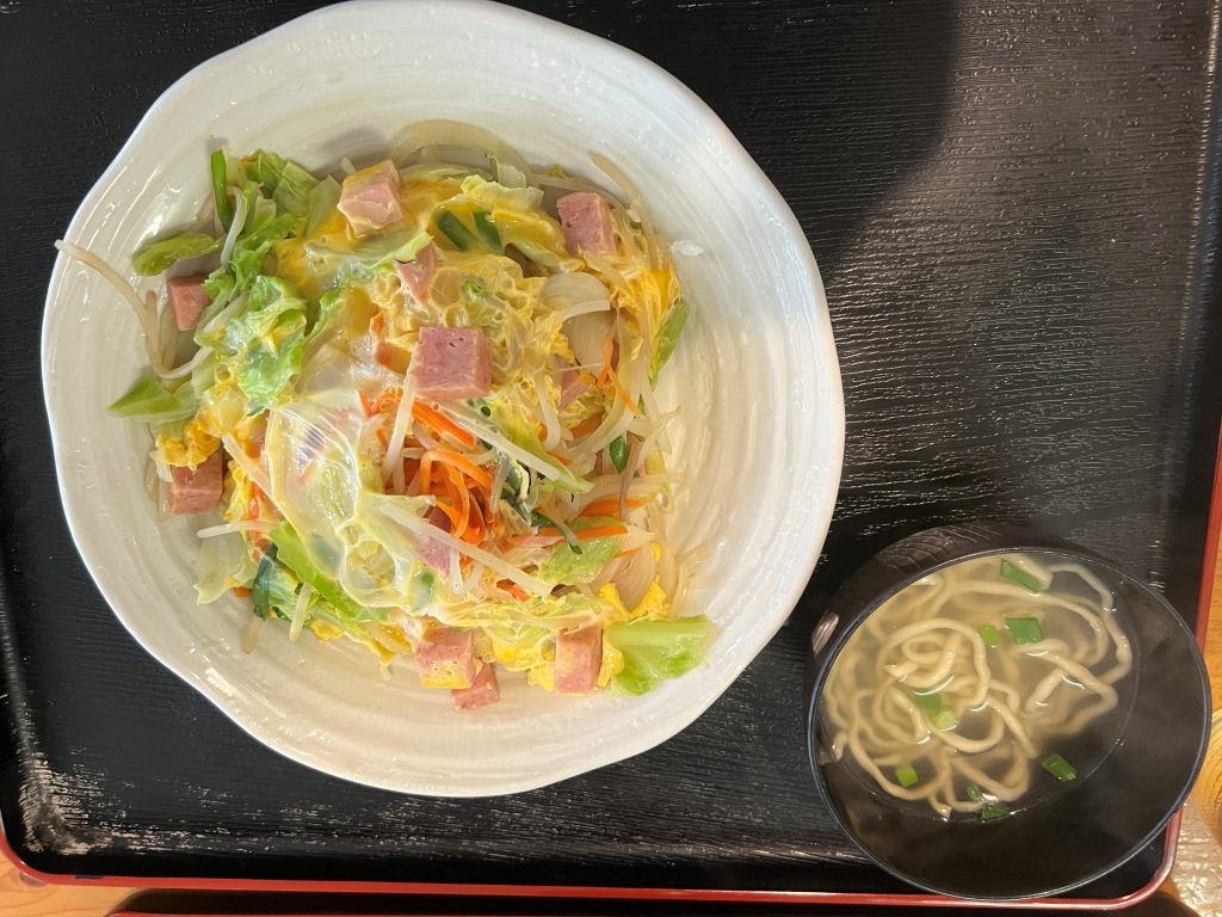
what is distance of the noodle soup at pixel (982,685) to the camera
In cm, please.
About 32.4 centimetres.
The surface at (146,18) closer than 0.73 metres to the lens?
Yes.
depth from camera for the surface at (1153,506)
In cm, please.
About 32.4 centimetres.
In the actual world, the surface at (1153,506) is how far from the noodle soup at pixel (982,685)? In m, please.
About 0.081 metres.
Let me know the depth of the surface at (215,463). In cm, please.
About 28.7 centimetres.
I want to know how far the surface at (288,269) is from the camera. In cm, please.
About 26.3 centimetres.
